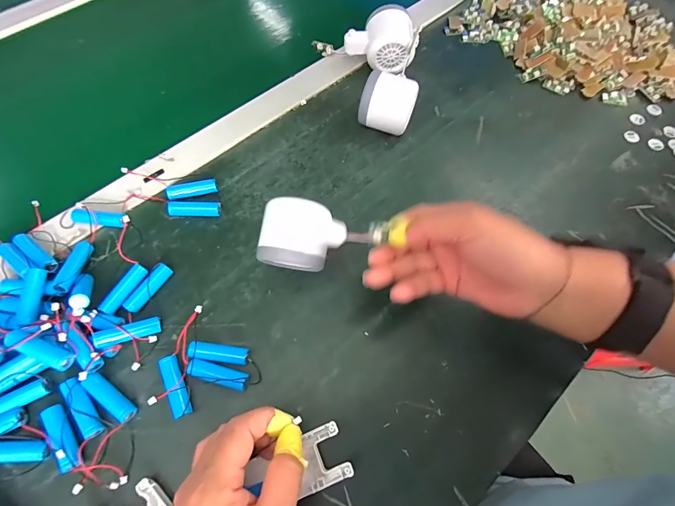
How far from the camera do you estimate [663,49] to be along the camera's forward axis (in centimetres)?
47.1

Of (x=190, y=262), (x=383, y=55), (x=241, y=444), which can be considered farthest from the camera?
(x=383, y=55)

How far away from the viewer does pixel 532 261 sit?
0.226 metres

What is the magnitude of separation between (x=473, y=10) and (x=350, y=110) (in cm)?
25.7

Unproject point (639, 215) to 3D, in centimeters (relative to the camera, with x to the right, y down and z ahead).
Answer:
(32.6, -4.1, 38.3)

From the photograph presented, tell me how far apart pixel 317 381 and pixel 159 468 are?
0.138 metres

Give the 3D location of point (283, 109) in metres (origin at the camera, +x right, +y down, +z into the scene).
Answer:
(-0.066, -0.173, 0.429)

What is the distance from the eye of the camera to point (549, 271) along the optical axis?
8.83 inches

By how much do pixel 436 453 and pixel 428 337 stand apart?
0.093 meters

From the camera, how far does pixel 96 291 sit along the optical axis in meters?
0.329

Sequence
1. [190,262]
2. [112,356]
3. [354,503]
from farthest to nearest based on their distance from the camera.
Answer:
[190,262]
[112,356]
[354,503]

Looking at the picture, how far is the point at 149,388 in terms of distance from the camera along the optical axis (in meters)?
0.303

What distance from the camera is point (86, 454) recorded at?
10.94 inches

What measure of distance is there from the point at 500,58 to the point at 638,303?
39.0 centimetres

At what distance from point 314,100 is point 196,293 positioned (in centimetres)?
27.0

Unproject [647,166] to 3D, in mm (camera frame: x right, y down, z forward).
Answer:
(356, -100, 408)

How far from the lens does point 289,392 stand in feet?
1.000

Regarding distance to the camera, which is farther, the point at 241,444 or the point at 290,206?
the point at 290,206

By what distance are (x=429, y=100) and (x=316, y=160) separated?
0.165 metres

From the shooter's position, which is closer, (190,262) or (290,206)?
(290,206)

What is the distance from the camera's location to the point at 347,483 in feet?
0.911

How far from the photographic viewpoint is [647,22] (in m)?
0.487
